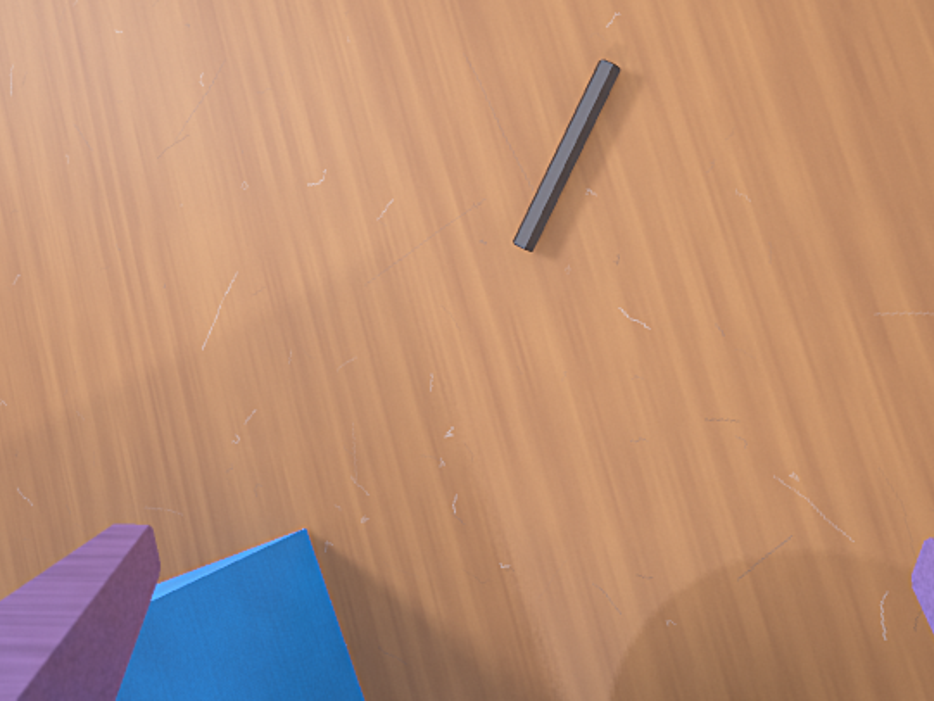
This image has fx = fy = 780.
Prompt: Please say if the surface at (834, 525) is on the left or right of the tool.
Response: From what I can see, right.

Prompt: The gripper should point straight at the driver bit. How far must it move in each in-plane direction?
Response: 1.4 cm to the right and 2.2 cm up to line up with the driver bit.

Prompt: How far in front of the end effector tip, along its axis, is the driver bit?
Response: 11.2 cm from the fingertips.

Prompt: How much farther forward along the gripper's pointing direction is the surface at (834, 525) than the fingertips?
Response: Approx. 5.6 cm.

